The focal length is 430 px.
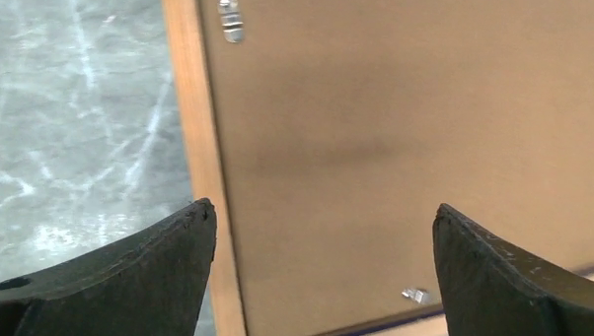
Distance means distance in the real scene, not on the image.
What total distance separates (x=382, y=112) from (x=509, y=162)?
0.317 feet

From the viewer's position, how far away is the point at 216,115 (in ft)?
0.748

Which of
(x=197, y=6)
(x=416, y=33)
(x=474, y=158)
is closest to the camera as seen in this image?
(x=197, y=6)

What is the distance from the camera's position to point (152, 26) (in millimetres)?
216

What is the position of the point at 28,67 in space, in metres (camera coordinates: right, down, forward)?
(-0.125, -0.047, 0.211)

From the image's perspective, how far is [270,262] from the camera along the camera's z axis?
251 millimetres

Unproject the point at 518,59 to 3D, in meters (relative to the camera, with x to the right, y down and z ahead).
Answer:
(0.139, -0.068, 0.252)

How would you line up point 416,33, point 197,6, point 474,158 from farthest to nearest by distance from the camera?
point 474,158, point 416,33, point 197,6

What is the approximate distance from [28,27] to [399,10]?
185mm

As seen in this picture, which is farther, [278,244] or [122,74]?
[278,244]

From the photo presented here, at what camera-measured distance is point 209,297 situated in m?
0.247

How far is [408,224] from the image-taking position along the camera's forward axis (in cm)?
26.3

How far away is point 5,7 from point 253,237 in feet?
0.527

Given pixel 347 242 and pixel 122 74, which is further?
pixel 347 242

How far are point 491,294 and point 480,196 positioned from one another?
0.198m

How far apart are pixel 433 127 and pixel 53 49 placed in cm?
20.5

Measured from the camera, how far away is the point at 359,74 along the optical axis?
0.239m

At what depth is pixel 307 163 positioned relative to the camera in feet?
0.798

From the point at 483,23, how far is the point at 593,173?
0.459 feet

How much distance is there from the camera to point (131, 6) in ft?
0.699

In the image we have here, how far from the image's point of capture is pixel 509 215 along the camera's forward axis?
0.276 meters

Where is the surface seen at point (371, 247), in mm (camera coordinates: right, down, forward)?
(47, 49, 262)

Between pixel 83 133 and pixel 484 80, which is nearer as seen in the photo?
pixel 83 133
